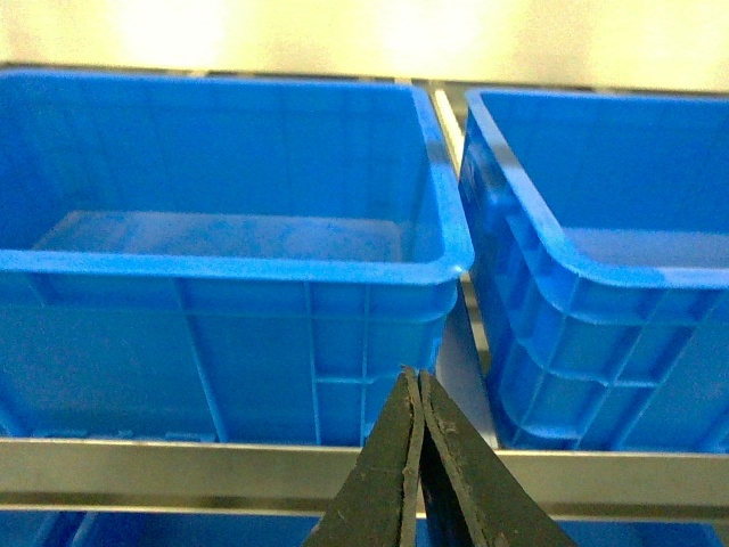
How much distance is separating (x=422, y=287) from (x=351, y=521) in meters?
0.16

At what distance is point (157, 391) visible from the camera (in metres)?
0.27

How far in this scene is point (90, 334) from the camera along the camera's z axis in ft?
0.79

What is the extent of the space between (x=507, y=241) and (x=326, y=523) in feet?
0.93

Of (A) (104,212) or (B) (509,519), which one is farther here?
(A) (104,212)

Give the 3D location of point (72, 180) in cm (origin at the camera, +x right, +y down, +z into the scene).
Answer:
(-34.0, -12.1, 51.7)

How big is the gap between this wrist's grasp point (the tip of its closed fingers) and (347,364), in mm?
155

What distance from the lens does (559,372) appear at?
266mm

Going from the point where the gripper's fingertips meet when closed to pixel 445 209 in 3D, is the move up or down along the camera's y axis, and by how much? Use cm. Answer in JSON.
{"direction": "up", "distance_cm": 6.7}

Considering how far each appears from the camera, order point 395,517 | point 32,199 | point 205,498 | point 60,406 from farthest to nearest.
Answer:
1. point 32,199
2. point 205,498
3. point 60,406
4. point 395,517

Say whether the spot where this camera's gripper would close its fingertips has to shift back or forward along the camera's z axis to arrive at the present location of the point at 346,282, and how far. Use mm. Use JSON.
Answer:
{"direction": "forward", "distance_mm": 106}

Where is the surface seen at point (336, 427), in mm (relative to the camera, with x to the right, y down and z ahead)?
(-23, 90, 292)

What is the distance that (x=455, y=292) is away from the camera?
0.23 metres

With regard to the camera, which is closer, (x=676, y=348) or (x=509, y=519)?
(x=509, y=519)

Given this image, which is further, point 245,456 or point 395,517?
point 245,456

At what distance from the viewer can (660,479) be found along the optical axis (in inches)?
12.56

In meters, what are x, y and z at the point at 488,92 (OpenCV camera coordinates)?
(0.116, -0.195, 0.459)

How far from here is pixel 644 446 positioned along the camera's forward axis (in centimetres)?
30.8

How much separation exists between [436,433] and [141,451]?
28.5 cm

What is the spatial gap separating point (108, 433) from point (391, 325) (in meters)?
0.21

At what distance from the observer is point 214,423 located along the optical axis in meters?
0.28

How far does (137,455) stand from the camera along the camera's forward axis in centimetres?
30.1

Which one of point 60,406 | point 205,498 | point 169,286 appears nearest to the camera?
point 169,286

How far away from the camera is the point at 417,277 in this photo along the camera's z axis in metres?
0.21

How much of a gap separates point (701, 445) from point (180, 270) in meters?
0.34

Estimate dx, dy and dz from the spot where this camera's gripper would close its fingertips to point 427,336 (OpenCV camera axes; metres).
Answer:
(0.020, 0.004, 0.143)

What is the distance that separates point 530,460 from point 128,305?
0.26m
